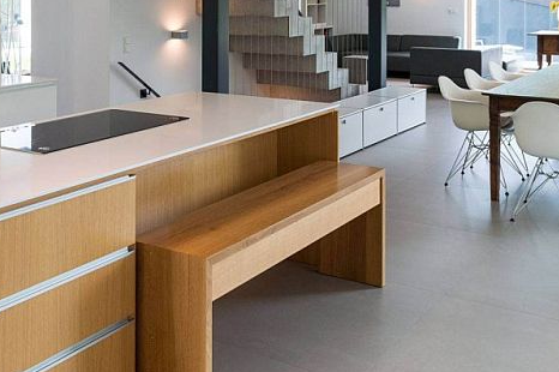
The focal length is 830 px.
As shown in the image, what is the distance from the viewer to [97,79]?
316 inches

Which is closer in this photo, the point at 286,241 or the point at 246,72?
the point at 286,241

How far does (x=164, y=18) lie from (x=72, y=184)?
6094mm

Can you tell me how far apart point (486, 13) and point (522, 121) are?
30.5ft

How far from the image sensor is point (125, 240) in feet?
9.72

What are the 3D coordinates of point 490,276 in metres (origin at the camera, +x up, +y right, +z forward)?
(-0.50, 1.15, 4.56)

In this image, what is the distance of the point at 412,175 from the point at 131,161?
4.33 meters

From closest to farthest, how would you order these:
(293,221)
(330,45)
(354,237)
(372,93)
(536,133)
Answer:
(293,221) < (354,237) < (536,133) < (372,93) < (330,45)

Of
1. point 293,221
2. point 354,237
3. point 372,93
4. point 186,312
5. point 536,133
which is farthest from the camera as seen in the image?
point 372,93

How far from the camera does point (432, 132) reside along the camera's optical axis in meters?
9.11

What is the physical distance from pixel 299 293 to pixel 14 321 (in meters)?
2.01

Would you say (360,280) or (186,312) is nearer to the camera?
(186,312)

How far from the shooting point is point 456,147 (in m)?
8.25

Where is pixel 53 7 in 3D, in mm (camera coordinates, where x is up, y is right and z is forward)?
(1767, -2243, 8195)

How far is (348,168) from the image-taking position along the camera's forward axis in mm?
4323

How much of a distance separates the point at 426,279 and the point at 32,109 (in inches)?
122

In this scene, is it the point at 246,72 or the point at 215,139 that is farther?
the point at 246,72

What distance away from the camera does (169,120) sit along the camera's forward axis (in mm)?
3853

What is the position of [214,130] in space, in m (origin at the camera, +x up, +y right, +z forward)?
(0.24, -0.29, 3.61)

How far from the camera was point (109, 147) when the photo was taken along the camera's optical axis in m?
3.23

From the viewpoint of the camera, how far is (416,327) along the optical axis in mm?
3868

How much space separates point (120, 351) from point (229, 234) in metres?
0.59

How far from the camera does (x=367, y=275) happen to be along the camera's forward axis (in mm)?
4434
